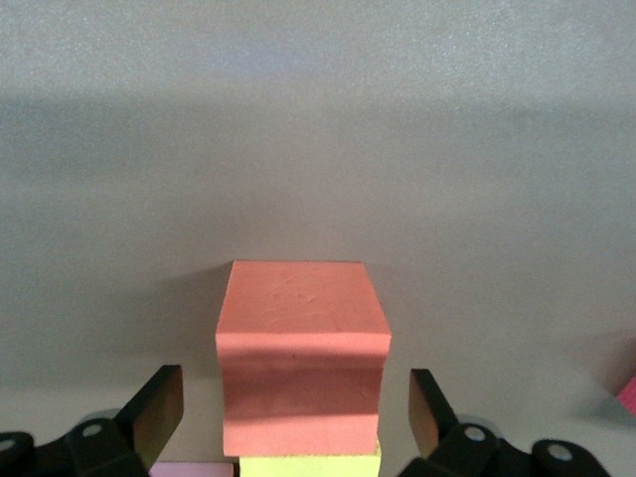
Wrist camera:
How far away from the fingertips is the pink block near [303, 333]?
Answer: The gap between the jaw tips and the pink block near [303, 333] is about 4.4 centimetres.
